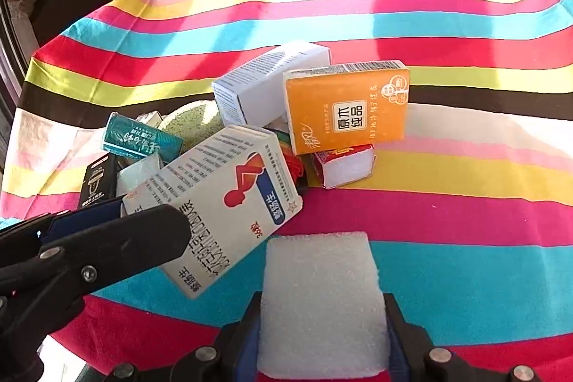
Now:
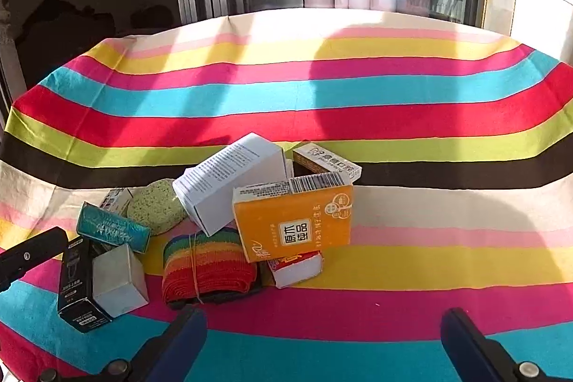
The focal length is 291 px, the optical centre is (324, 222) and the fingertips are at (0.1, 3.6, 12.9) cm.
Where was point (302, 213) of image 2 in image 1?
[358, 93]
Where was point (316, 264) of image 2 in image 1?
[367, 162]
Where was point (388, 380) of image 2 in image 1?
[452, 285]
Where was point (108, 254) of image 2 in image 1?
[135, 165]
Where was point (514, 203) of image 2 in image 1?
[556, 131]
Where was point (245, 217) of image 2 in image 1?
[297, 95]
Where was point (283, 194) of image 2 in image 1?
[339, 73]
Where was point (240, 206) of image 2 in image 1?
[292, 82]
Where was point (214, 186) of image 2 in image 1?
[259, 78]
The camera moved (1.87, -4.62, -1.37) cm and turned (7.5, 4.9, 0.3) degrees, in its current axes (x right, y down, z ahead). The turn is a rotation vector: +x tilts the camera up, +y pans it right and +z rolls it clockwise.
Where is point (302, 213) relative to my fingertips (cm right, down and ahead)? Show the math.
Match in image 1: (358, 93)
Lens distortion: too large to triangulate
Estimated depth ~ 17.3 cm
Right of the camera = (x - centre x) * depth / focal length = (302 - 324) * 17.3 / 291 = -1.3 cm
Down from the camera = (y - centre y) * depth / focal length = (213 - 222) * 17.3 / 291 = -0.5 cm
Offset = (right, down, depth) - fingertips = (-1.3, -0.5, 17.3) - (0.1, 3.6, 12.9) = (-1.4, -4.1, 4.4) cm
Between the fingers? no
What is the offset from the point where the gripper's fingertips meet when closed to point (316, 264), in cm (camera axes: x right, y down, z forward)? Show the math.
Match in image 1: (367, 162)
Lens distortion: small
Corrected for the turn = (367, 162) rotated by (-7.5, -4.9, -0.3) degrees = (341, 201)
Shift in y = 201 - 264 = -63 px
Pixels from centre = 201 - 222 = -21 px
Depth = (focal length * move down - pixels from centre * move ahead) / shift = (291 * (-4.62) - (-21) * (-1.37)) / (-63) = (-1344.42 - 28.77) / (-63) = -1373.19 / (-63) = 21.8 cm
Right of the camera = (x - centre x) * depth / focal length = (316 - 324) * 21.8 / 291 = -0.6 cm
Down from the camera = (y - centre y) * depth / focal length = (264 - 222) * 21.8 / 291 = 3.1 cm
Offset = (right, down, depth) - fingertips = (-0.6, 3.1, 21.8) - (0.1, 3.6, 12.9) = (-0.7, -0.5, 8.9) cm
Between the fingers? no
